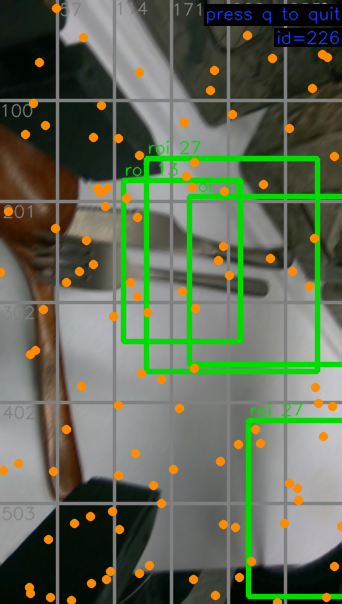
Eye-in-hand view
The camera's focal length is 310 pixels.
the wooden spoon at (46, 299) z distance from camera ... 132 millimeters
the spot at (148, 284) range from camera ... 176 millimeters
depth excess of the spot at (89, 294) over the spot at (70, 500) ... 79 millimeters
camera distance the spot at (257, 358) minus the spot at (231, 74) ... 95 millimeters
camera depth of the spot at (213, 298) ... 213 millimeters
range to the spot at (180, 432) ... 204 millimeters
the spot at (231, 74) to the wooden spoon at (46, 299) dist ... 149 millimeters
